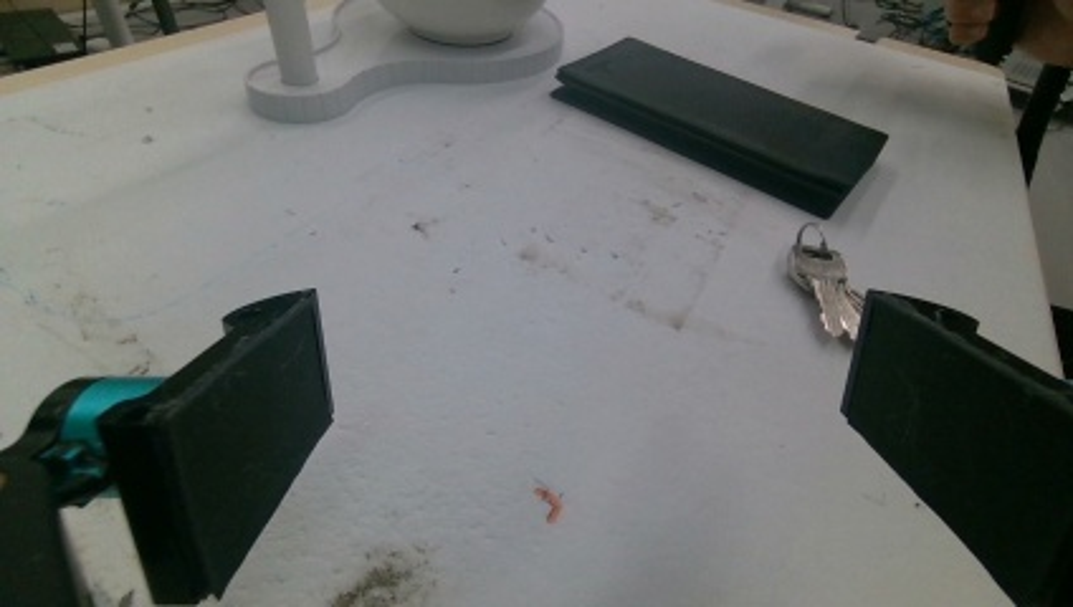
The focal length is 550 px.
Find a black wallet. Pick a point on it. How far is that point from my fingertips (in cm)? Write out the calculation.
Where the fingertips would meet: at (583, 339), depth ≈ 11.4 cm
Black wallet: at (783, 145), depth ≈ 30.2 cm
Ahead = object depth - fingertip depth = 30.2 - 11.4 = 18.8 cm
Right of the fingertips ≈ 12.6 cm
Down from the fingertips ≈ -9.5 cm
Straight-line distance = √(ahead² + right² + down²) = √(18.8² + 12.6² + (-9.5)²) = 24.5 cm
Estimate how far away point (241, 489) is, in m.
0.068
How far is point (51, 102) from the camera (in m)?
0.291
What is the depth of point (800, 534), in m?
0.160
